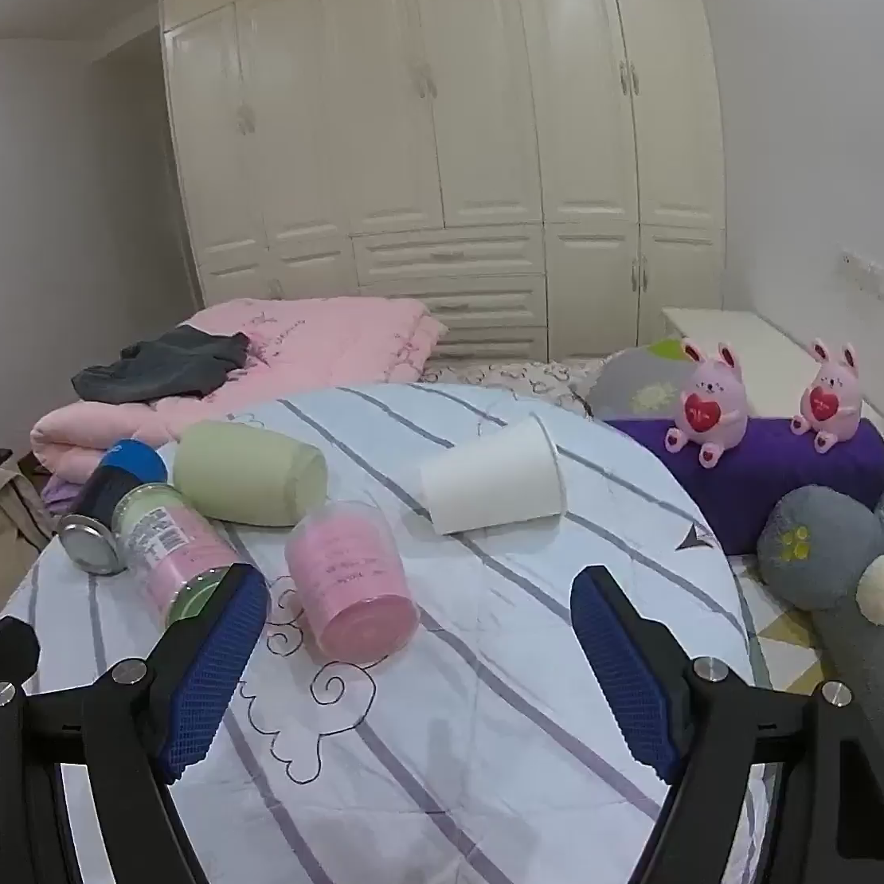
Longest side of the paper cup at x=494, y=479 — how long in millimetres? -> roughly 85 millimeters
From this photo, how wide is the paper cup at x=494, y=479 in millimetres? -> roughly 57 millimeters
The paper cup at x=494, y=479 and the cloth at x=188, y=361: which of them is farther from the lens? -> the cloth
